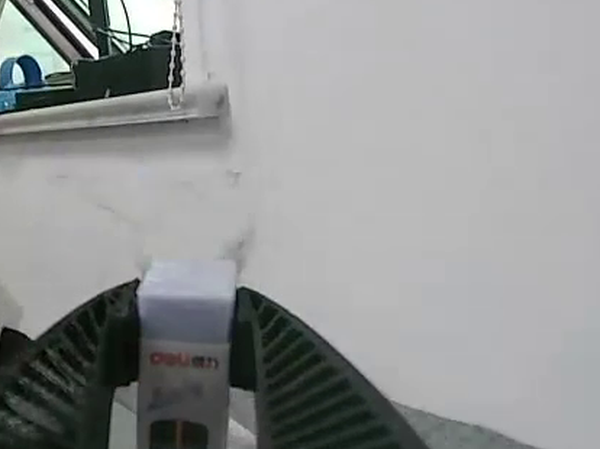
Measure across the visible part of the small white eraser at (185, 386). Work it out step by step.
True span ≈ 1.7 cm
Edges: (138, 386), (229, 387)
Apparent span = √((229 - 138)² + (387 - 386)²) = 91 px
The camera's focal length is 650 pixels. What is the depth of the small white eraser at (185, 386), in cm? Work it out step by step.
Distance = focal length × true span / apparent span = 650 × 1.7 / 91 = 12.1 cm
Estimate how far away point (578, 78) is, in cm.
40.1
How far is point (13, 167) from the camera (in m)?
0.973
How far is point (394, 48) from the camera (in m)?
0.488
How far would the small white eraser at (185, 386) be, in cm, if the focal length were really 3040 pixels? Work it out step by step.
Distance = focal length × true span / apparent span = 3040 × 1.7 / 91 = 56.8 cm
